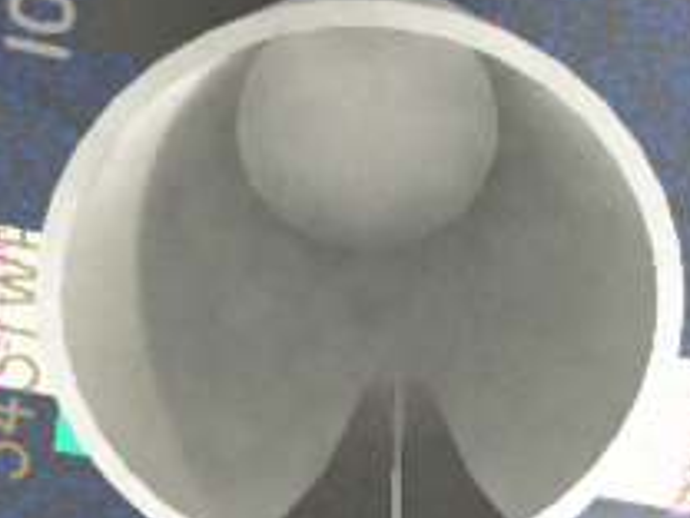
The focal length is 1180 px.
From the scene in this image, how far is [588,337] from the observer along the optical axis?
0.166 m

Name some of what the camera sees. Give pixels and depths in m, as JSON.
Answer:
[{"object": "cup", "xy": [356, 267], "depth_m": 0.227}]

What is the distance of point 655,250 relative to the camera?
0.141 meters

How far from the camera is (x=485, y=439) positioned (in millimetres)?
174

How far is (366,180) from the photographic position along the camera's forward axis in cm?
22.7
